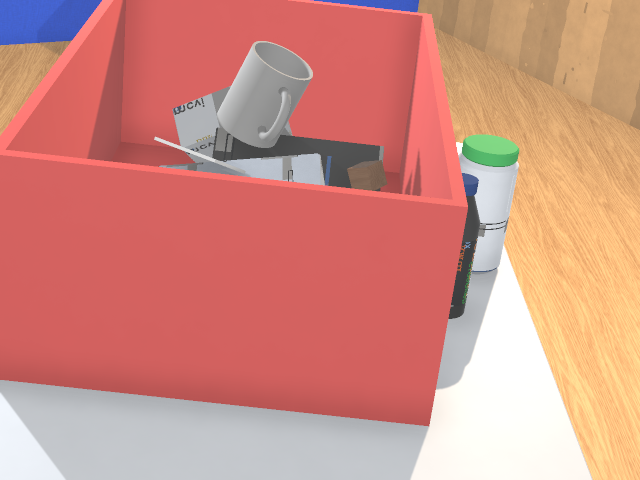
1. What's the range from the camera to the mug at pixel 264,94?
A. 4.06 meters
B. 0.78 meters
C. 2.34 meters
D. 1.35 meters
D
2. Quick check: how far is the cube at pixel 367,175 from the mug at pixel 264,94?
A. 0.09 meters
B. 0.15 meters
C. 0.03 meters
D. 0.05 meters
B
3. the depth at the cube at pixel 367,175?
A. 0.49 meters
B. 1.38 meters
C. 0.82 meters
B
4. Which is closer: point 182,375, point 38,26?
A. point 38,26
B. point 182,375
B
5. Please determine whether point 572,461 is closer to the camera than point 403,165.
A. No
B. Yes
B
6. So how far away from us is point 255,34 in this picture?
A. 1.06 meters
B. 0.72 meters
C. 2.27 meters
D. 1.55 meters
D
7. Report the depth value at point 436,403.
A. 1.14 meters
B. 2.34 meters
A
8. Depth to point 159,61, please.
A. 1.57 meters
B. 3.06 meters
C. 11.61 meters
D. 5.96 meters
A
